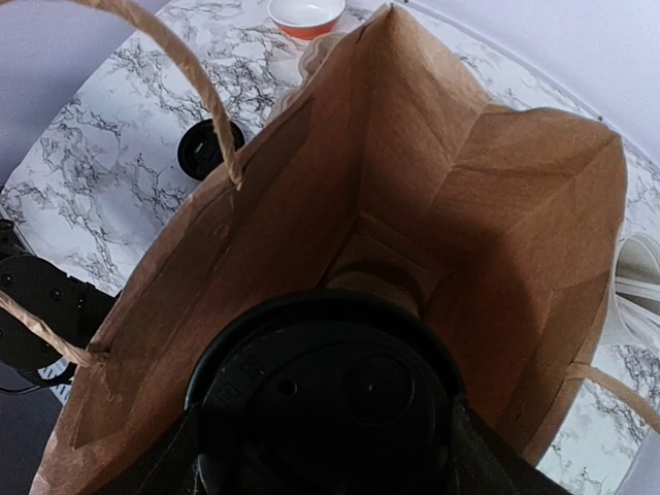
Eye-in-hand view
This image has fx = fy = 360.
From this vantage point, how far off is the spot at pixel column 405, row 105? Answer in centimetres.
~16.0 cm.
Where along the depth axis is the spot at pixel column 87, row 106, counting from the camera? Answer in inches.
~19.4 in.
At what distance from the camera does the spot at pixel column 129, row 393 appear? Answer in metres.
~0.114 m.
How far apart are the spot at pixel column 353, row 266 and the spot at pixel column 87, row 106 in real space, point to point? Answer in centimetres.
~52.6 cm.
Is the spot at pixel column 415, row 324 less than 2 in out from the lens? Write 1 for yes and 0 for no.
0
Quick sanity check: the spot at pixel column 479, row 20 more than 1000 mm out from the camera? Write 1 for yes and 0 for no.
0
